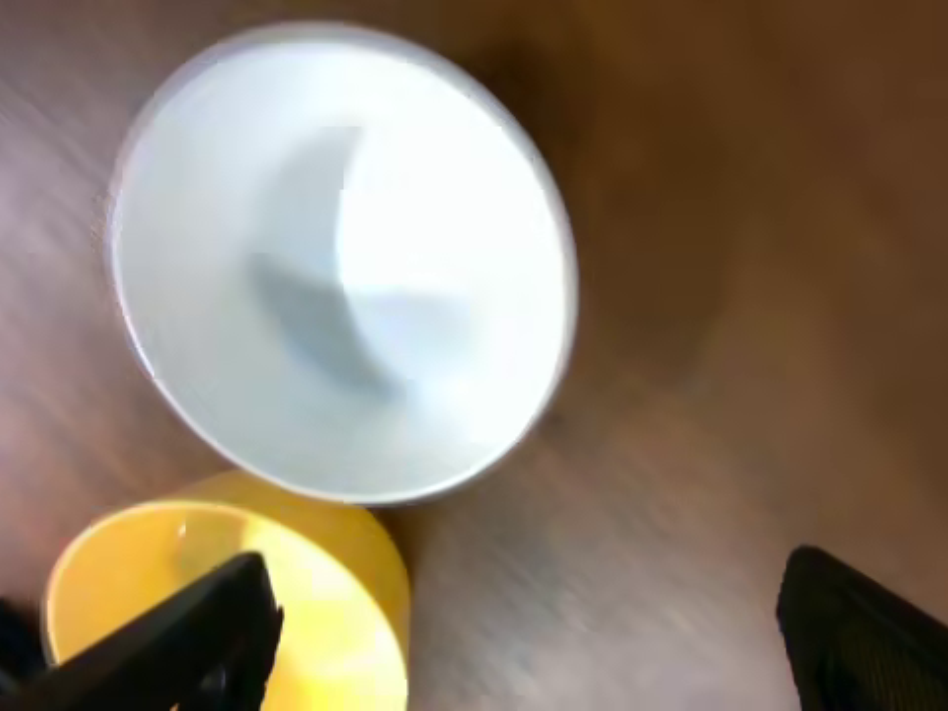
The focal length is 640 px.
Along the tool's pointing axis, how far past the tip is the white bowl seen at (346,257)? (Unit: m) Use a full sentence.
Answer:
The forward distance from the fingertips along the gripper's pointing direction to the white bowl seen at (346,257) is 0.126 meters.
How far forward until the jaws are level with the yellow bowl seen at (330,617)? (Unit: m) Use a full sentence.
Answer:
Measured along the approach axis, the fingertips are short of the yellow bowl seen at (330,617) by 0.107 meters.
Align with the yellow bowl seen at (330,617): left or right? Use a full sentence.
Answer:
In the photo, the yellow bowl seen at (330,617) is found to the left of the gripper.
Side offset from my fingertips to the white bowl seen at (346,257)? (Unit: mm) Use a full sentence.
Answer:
The lateral shift required before the jaws line up with the white bowl seen at (346,257) is 59 millimeters to the left.
